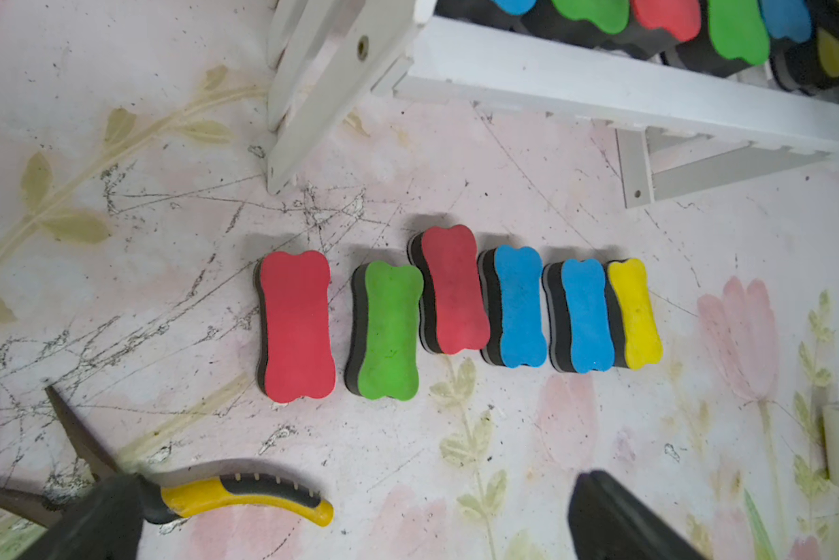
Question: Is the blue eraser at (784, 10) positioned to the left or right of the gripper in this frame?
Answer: right

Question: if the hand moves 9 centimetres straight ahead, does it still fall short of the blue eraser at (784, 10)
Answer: yes

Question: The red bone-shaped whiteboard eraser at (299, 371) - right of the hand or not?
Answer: no

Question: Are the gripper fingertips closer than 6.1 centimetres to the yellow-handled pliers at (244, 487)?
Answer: no

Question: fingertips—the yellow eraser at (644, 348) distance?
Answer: 30.4 centimetres

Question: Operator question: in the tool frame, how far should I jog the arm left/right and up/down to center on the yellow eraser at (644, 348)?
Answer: 20.2 centimetres right; 12.1 centimetres down

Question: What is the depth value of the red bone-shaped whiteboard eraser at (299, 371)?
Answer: 23.3 centimetres

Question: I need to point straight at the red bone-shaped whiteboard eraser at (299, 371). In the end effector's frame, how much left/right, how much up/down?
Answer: 2.9 centimetres left; 7.3 centimetres down

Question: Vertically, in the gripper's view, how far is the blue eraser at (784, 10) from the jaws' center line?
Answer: 8.2 centimetres up

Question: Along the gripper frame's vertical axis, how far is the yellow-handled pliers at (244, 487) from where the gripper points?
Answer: 11.1 centimetres down

